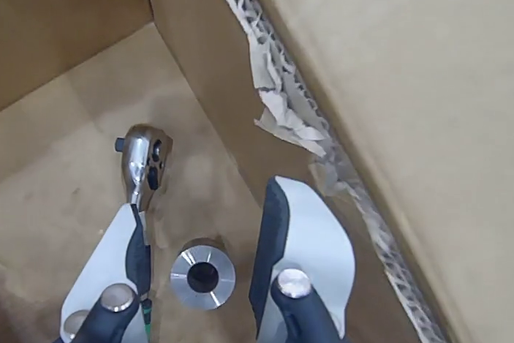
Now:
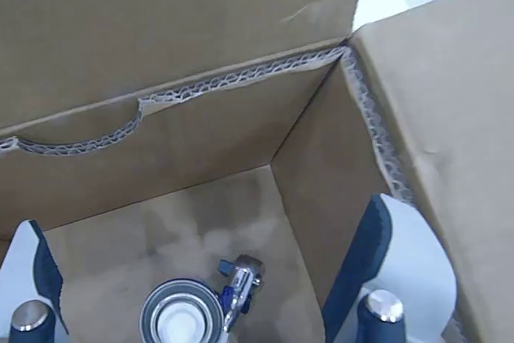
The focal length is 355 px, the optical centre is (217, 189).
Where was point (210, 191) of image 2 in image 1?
[95, 70]
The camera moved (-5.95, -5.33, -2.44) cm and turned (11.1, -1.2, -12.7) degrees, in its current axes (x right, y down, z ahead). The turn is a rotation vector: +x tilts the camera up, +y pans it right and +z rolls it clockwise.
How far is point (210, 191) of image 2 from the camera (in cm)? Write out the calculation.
Match in image 1: (95, 70)
Lens distortion: small
With the camera's turn undone = (95, 70) rotated by (-11.1, 1.2, 12.7) degrees = (129, 121)
Shift in x = 129 - 210 = -81 px
Pixels from centre = 129 - 217 = -88 px
Depth = (focal length * move right - pixels from centre * move ahead) / shift = (355 * (-5.95) - (-88) * (-2.44)) / (-81) = (-2112.25 - 214.72) / (-81) = -2326.97 / (-81) = 28.7 cm
